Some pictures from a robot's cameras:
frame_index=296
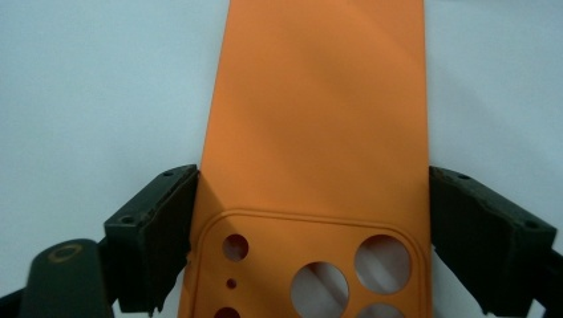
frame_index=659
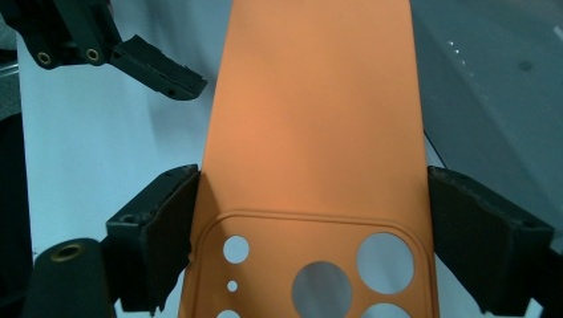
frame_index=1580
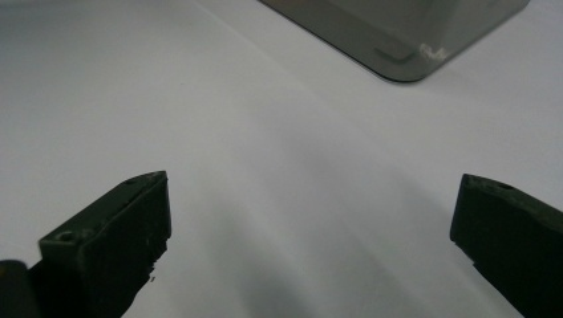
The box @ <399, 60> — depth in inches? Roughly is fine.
8 inches.
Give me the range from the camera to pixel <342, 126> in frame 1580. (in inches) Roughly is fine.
7 inches.
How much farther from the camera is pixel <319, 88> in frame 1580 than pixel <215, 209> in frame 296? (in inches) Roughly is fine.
4 inches.
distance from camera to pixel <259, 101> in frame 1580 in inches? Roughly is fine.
7 inches.
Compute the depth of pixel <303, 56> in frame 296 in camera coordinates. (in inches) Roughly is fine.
4 inches.
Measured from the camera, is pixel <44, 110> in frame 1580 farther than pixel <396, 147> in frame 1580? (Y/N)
Y.
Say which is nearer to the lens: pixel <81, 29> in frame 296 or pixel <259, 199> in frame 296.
Pixel <259, 199> in frame 296.
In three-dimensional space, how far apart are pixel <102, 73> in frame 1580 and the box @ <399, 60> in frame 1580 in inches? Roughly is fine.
8 inches.
